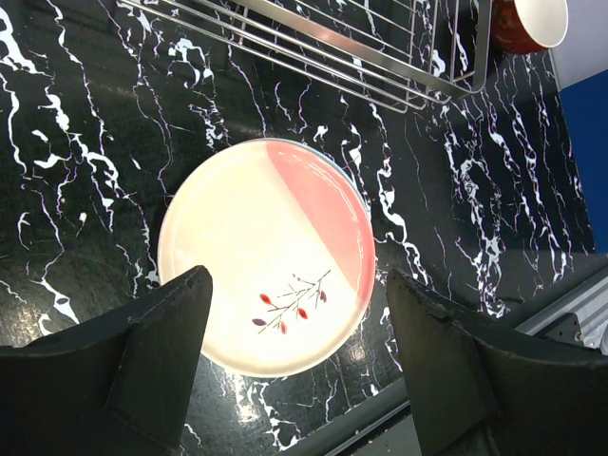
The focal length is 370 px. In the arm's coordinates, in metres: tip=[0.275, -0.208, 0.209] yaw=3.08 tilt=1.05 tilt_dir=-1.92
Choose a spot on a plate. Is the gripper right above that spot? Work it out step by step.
Plate: at (267, 214)
Going straight down, the gripper lands at: (202, 275)
Error right in the picture: about 0.052 m
Error up in the picture: about 0.056 m
Picture right, in the arm's axes = (cos(yaw), sin(yaw)) = (cos(3.08), sin(3.08)) = (-0.998, 0.062)
Picture up, in the arm's axes = (-sin(yaw), cos(yaw)) = (-0.062, -0.998)
Move = error right * picture right + error up * picture up = 0.052 * (-0.998, 0.062) + 0.056 * (-0.062, -0.998) = (-0.055, -0.053) m
Target = tip + move = (0.275, -0.208) + (-0.055, -0.053) = (0.220, -0.261) m
Distance to move = sqrt((-0.055)^2 + (-0.053)^2) = 0.076 m
Lined up (within 0.02 m)? 0.076 >= 0.02, so no
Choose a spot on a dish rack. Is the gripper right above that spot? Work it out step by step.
Dish rack: at (391, 42)
Going straight down, the gripper lands at: (202, 275)
Error right in the picture: about 0.209 m
Error up in the picture: about 0.281 m
Picture right, in the arm's axes = (cos(yaw), sin(yaw)) = (cos(3.08), sin(3.08)) = (-0.998, 0.062)
Picture up, in the arm's axes = (-sin(yaw), cos(yaw)) = (-0.062, -0.998)
Move = error right * picture right + error up * picture up = 0.209 * (-0.998, 0.062) + 0.281 * (-0.062, -0.998) = (-0.226, -0.267) m
Target = tip + move = (0.275, -0.208) + (-0.226, -0.267) = (0.049, -0.475) m
Distance to move = sqrt((-0.226)^2 + (-0.267)^2) = 0.350 m
Lined up (within 0.02 m)? 0.350 >= 0.02, so no
